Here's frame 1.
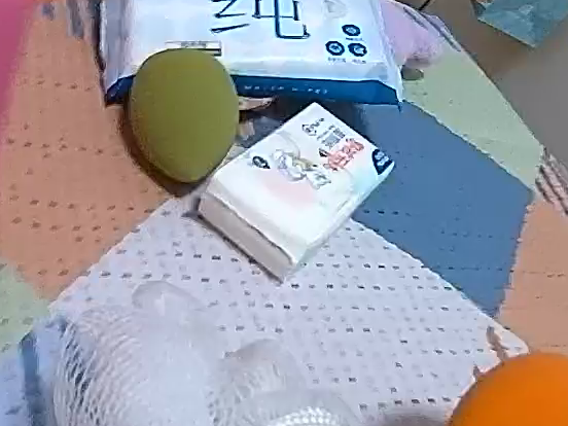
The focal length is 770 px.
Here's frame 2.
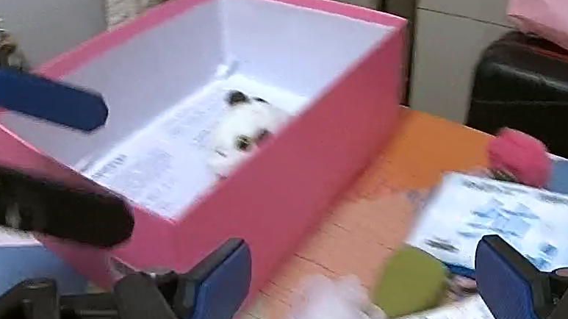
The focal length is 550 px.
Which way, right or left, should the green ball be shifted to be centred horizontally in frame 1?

right

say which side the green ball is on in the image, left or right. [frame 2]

right

